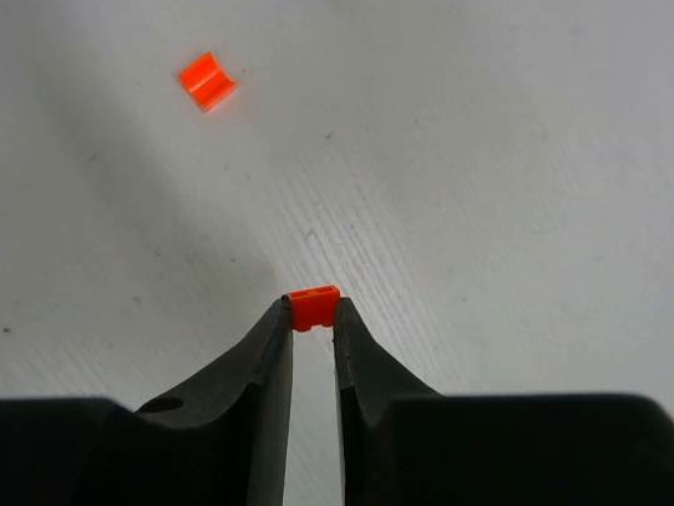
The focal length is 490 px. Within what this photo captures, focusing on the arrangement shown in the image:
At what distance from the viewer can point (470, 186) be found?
0.22m

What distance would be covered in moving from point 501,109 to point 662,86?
9.0 centimetres

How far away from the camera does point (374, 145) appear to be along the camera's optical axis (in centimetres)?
21.1

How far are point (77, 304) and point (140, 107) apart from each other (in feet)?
0.26

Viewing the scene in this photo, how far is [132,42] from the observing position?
18.6 cm

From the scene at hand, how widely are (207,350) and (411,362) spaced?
9.0 centimetres

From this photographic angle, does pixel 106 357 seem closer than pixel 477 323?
Yes

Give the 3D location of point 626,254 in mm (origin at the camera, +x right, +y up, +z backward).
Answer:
(144, -1, -245)

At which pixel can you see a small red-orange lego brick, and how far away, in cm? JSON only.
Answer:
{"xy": [314, 303], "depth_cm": 15.6}

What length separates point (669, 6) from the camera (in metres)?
0.24

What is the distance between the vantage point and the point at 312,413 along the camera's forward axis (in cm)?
21.4

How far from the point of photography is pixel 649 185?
0.24 meters

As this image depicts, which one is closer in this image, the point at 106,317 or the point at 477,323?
the point at 106,317

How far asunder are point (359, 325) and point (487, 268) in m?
0.13

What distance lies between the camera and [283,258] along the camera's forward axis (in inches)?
8.12

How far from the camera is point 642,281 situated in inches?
9.76

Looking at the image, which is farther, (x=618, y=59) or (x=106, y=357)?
(x=618, y=59)

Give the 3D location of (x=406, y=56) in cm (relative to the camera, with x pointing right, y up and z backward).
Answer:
(3.0, 8.5, -21.1)
